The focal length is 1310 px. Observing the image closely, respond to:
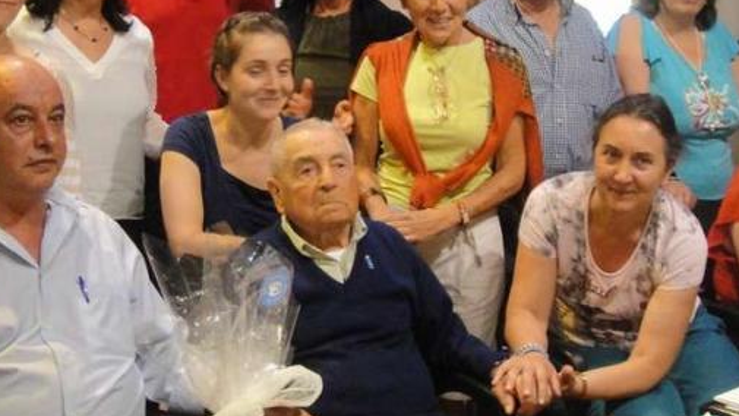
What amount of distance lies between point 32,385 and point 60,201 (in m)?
0.34

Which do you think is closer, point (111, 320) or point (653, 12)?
point (111, 320)

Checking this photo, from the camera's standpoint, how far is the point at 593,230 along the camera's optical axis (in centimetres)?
296

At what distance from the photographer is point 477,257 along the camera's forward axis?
325 cm

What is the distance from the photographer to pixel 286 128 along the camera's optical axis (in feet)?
10.2

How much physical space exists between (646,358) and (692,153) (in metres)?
1.14

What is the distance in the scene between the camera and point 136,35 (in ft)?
10.3

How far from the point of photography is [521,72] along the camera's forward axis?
130 inches

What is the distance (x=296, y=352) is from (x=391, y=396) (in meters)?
0.21

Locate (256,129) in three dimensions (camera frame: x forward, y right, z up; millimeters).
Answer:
(3032, -262, 182)

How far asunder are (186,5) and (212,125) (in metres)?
0.54

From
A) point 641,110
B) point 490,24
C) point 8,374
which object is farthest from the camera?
point 490,24

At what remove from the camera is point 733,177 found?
136 inches

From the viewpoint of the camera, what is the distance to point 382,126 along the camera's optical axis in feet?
10.7

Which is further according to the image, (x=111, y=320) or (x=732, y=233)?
(x=732, y=233)

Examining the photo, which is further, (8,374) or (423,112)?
(423,112)

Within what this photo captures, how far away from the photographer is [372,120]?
10.9ft

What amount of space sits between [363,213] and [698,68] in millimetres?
1223

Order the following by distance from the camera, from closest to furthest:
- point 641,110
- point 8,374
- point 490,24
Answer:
1. point 8,374
2. point 641,110
3. point 490,24

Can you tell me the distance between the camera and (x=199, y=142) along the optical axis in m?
3.00

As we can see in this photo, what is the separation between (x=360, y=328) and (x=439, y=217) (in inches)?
23.2

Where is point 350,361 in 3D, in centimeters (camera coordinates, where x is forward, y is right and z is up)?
(264, -4, -31)

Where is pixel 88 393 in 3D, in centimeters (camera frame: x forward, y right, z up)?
(219, -47, -31)
